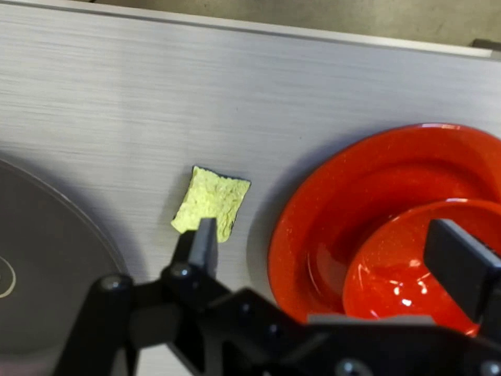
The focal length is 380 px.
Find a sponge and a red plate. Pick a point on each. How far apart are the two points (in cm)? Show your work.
Sponge: pixel (215, 194), depth ≈ 33.1 cm
Red plate: pixel (424, 163), depth ≈ 33.6 cm
Gap across the image ≈ 18.4 cm
Depth gap = 33.6 − 33.1 = 0.5 cm
Total distance = √(gap across the image² + depth gap²) = √(18.4² + 0.5²) = 18.4 cm
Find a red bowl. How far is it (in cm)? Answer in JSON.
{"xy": [391, 286], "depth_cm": 37.8}
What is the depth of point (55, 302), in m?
0.40
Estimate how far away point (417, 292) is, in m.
0.38
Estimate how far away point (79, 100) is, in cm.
30.9
